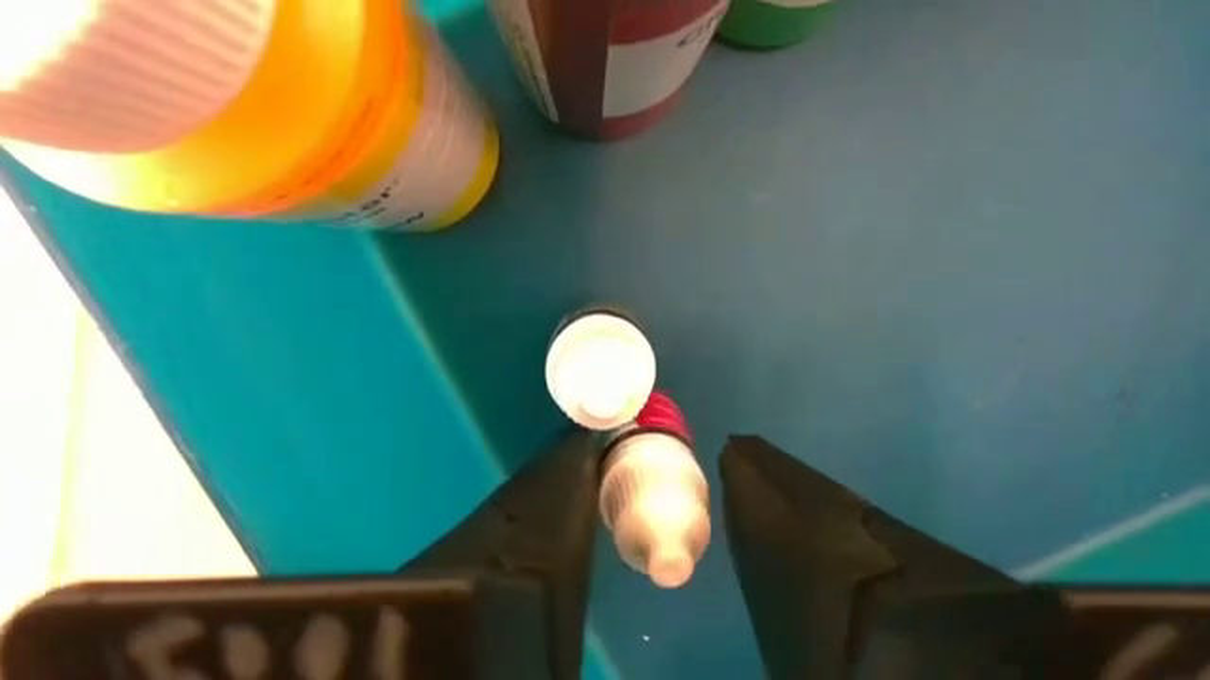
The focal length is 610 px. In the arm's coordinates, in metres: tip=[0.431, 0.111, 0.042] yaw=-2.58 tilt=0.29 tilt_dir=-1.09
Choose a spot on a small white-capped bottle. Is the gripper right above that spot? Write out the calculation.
Small white-capped bottle: at (598, 356)
Spot straight below the gripper: (666, 452)
Gap right in the image ≈ -0.012 m
Gap up in the image ≈ 0.018 m
Image right, in the arm's axes = (cos(yaw), sin(yaw)) = (cos(-2.58), sin(-2.58)) = (-0.846, -0.533)
Image up, in the arm's axes = (-sin(yaw), cos(yaw)) = (0.533, -0.846)
Move = gap right × image right + gap up × image up = -0.012 × (-0.846, -0.533) + 0.018 × (0.533, -0.846) = (0.020, -0.009) m
Goal = tip + move = (0.431, 0.111) + (0.020, -0.009) = (0.451, 0.102) m
Length of the move = √(0.020² + (-0.009)²) = 0.022 m
Lined up (within 0.02 m)? 0.022 ≥ 0.02, so no
